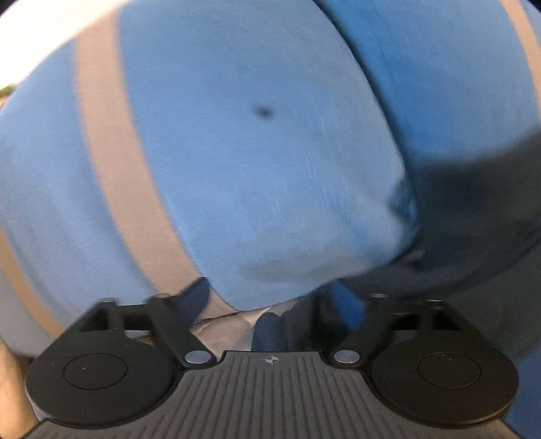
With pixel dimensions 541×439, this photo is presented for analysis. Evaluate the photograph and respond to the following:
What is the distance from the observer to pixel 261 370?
60 mm

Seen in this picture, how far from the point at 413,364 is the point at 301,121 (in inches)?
6.31

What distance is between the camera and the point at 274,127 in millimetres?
167

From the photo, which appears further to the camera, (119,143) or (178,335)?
(119,143)

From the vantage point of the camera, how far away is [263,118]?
16.5 centimetres

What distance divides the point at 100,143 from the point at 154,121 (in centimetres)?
5.3

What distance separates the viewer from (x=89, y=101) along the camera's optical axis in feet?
0.50

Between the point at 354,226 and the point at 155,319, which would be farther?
the point at 354,226

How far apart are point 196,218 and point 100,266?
0.380ft

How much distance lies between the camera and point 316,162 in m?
0.18

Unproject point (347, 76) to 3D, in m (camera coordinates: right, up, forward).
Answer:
(0.058, 0.115, 0.165)

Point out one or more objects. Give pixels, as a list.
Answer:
- white quilted sheet [236,320]
- dark navy fleece garment [473,220]

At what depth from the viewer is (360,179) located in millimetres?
185

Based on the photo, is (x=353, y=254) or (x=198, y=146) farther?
(x=353, y=254)

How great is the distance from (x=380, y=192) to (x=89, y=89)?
0.856ft

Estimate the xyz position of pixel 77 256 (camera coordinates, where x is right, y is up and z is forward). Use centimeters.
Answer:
(-18.8, -2.9, 19.2)

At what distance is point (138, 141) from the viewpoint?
0.540 feet

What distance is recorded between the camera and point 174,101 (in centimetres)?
15.8
